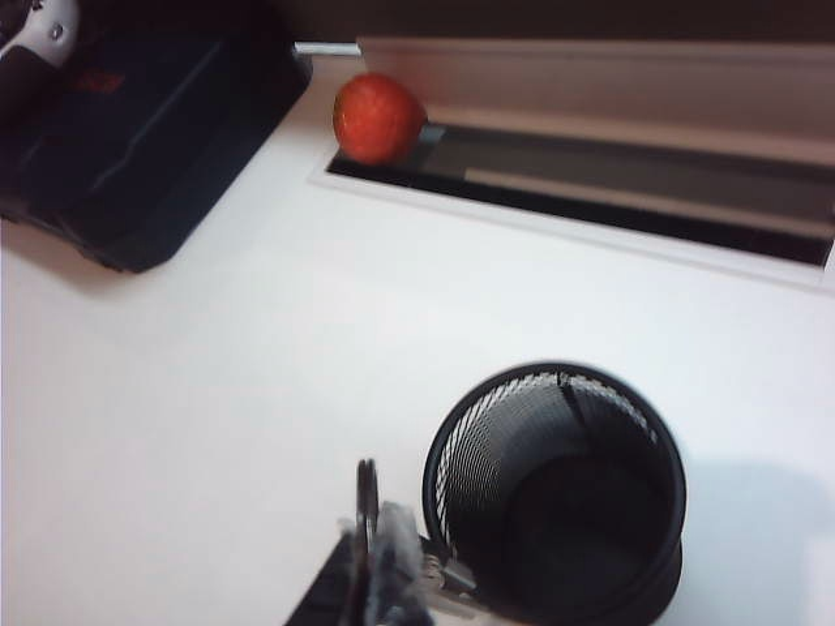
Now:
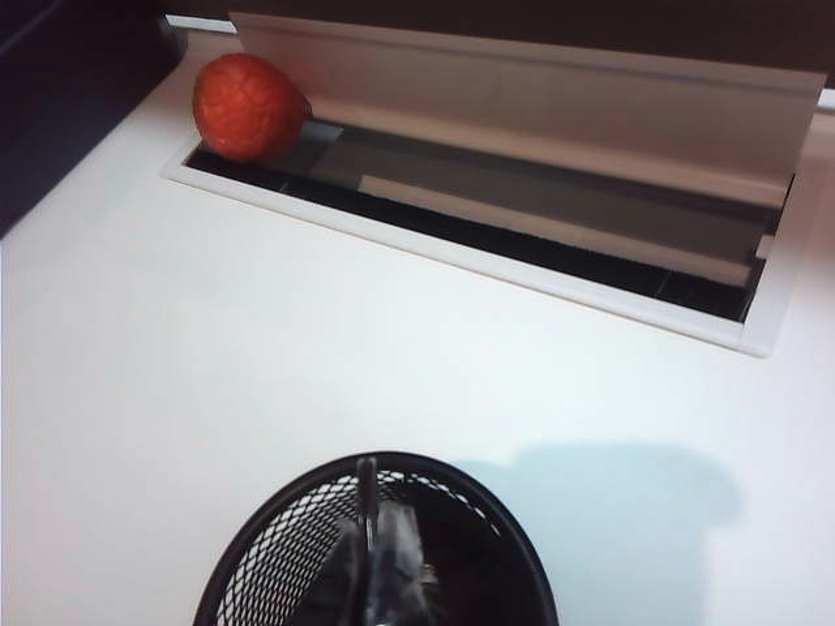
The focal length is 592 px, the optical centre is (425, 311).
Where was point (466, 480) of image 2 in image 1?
[604, 377]
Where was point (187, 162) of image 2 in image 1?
[328, 169]
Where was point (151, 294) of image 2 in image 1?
[314, 277]
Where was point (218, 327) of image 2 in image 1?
[371, 300]
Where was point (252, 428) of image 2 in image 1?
[409, 375]
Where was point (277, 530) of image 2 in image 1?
[468, 418]
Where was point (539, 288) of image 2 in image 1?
[641, 252]
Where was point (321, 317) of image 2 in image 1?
[455, 287]
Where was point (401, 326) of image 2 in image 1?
[523, 290]
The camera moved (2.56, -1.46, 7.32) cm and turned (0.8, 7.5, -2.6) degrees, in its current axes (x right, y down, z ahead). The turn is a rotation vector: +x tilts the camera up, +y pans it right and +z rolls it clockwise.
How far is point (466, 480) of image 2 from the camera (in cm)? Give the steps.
Same point in image 1: (604, 377)
Lens distortion: small
Without the rotation = (604, 377) rotated by (-0.8, -7.5, 2.6) degrees = (519, 389)
Shift in y = 389 - 480 = -91 px
Pixels from centre = 389 - 311 = 78 px
Depth = (focal length × move down - pixels from centre × move ahead) / shift = (592 × (-1.46) - 78 × 7.32) / (-91) = (-864.32 - 570.96) / (-91) = -1435.28 / (-91) = 15.8 cm
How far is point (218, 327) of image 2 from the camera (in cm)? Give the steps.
Same point in image 1: (371, 300)
Lens distortion: small
Without the rotation = (371, 300) rotated by (-0.8, -7.5, 2.6) degrees = (292, 304)
Shift in x = 292 - 218 = 74 px
Pixels from centre = 292 - 425 = -133 px
Depth = (focal length × move right - pixels from centre × move ahead) / shift = (592 × 2.56 - (-133) × 7.32) / 74 = (1515.52 - (-973.56)) / 74 = 2489.08 / 74 = 33.6 cm
